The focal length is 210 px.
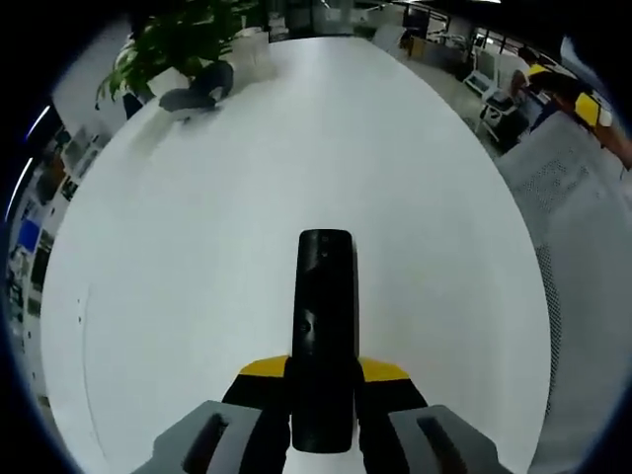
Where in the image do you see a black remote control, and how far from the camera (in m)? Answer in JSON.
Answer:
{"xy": [324, 336], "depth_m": 0.105}

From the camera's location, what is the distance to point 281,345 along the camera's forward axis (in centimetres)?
12.7

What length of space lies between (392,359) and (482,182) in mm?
217

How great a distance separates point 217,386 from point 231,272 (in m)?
0.089

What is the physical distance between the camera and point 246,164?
0.645 feet

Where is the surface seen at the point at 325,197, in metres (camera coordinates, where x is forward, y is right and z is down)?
(0.174, -0.001, -0.050)

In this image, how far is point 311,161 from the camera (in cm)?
19.3

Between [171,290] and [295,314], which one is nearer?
[295,314]

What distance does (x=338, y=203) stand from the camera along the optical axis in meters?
0.170

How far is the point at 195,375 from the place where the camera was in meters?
0.116

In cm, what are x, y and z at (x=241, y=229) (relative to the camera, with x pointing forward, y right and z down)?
(16.4, -7.1, -2.1)

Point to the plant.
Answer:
(178, 40)

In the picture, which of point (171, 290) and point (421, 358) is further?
point (171, 290)

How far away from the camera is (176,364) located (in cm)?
11.8

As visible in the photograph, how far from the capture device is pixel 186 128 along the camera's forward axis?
0.843ft

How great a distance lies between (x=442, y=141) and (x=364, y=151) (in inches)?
4.64

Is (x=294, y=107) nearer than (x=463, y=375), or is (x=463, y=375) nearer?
(x=463, y=375)

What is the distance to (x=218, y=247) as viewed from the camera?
15.8 cm

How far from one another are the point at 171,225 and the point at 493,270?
313 millimetres

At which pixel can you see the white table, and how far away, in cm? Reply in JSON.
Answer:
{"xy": [246, 198], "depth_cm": 17.7}
